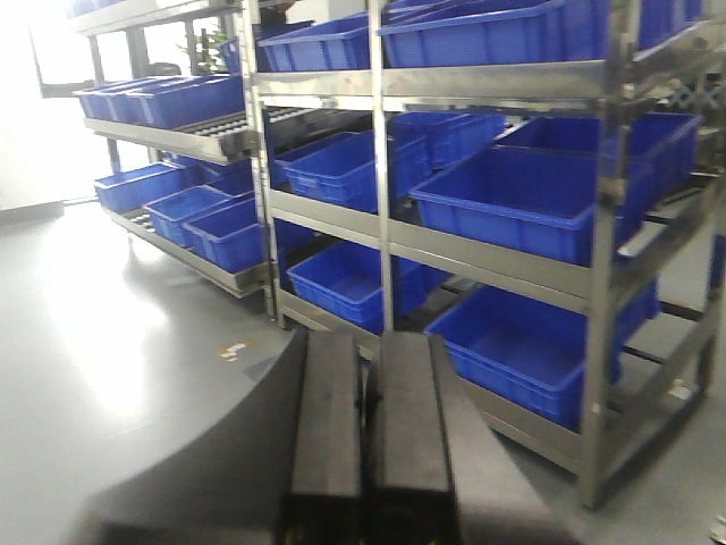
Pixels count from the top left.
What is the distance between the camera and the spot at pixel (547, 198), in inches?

~57.7 inches

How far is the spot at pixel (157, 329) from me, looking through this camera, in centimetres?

~220.3 centimetres

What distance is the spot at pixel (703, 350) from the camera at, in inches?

~62.4 inches

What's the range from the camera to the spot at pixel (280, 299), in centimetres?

~205.4 centimetres

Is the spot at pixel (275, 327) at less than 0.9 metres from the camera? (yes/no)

no

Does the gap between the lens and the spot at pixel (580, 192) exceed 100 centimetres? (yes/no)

yes

